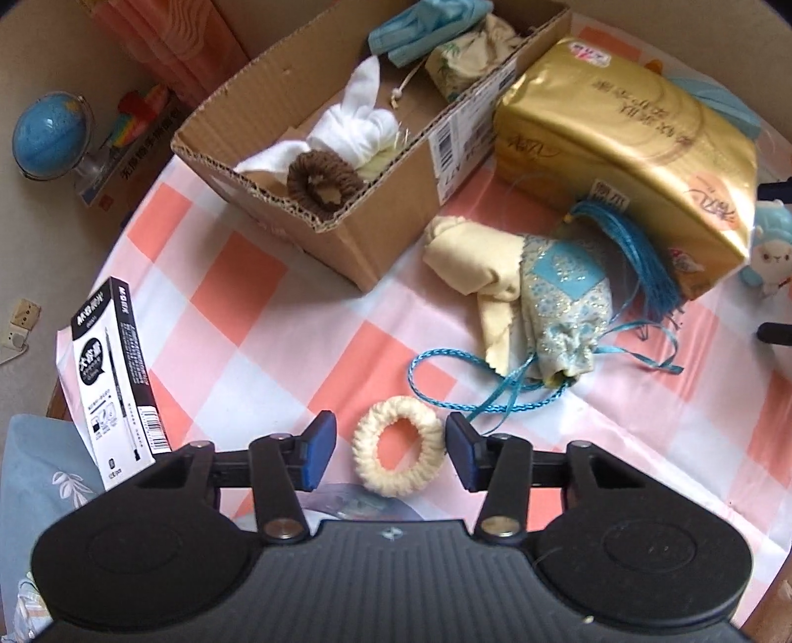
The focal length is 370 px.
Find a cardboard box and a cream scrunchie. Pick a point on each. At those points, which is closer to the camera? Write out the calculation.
Cardboard box: pixel (303, 72), depth ~ 19.7 cm
Cream scrunchie: pixel (389, 483), depth ~ 15.8 cm
Comparison: 15.8 < 19.7
Answer: cream scrunchie
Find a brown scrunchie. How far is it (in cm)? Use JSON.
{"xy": [312, 168], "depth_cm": 17.3}
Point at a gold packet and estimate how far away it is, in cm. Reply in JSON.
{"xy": [589, 126], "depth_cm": 12.4}
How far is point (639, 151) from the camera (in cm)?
11.6
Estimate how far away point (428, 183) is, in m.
0.16
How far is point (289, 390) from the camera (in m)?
0.19
